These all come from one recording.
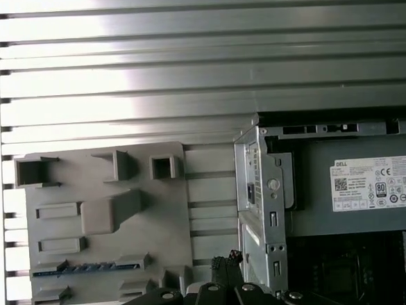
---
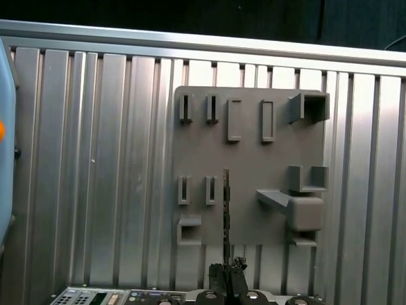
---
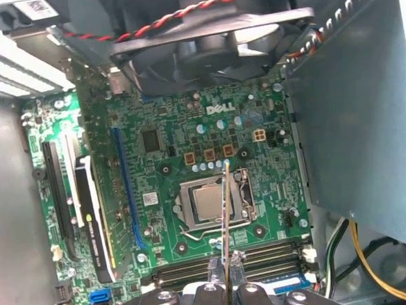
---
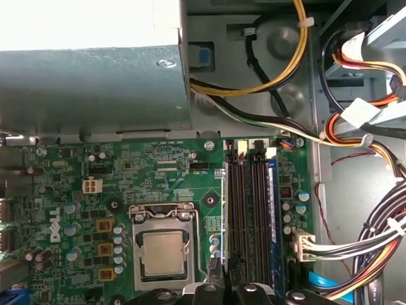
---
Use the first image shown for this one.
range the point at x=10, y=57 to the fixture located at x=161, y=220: 31 cm
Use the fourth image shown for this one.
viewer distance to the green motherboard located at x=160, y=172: 22 cm
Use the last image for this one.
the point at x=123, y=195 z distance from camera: 22 cm
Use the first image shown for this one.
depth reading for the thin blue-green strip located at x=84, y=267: 36 cm
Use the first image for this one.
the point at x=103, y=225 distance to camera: 23 cm
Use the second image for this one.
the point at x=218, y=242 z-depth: 38 cm
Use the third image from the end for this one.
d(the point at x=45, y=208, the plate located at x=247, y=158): 28 cm
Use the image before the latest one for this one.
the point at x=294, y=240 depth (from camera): 26 cm
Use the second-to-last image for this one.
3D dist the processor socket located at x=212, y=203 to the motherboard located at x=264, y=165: 6 cm
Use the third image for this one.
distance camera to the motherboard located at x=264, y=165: 26 cm
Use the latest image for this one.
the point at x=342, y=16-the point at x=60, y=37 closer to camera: the point at x=60, y=37
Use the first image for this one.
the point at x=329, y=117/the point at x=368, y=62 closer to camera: the point at x=329, y=117
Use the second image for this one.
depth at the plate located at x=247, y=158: 38 cm
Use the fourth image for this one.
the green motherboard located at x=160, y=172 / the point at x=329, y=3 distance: 19 cm
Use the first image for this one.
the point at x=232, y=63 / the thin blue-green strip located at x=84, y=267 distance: 34 cm
